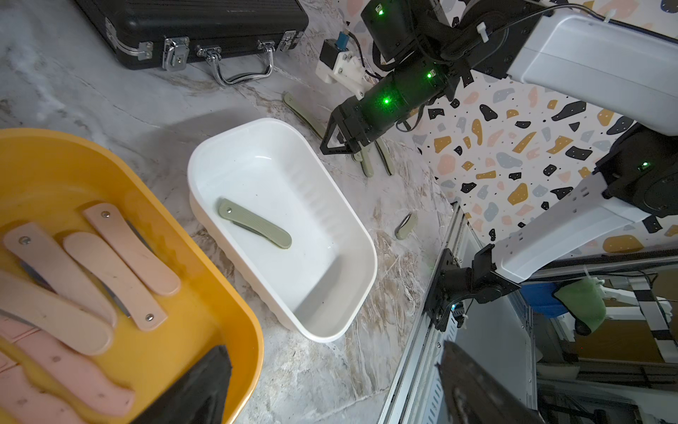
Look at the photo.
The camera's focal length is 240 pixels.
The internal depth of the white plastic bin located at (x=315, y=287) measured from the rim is 6.1 cm.
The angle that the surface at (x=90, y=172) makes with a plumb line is 9 deg.
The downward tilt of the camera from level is 44 deg.
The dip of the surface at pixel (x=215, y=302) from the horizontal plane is 82 deg.
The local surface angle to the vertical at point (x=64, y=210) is 88 deg.
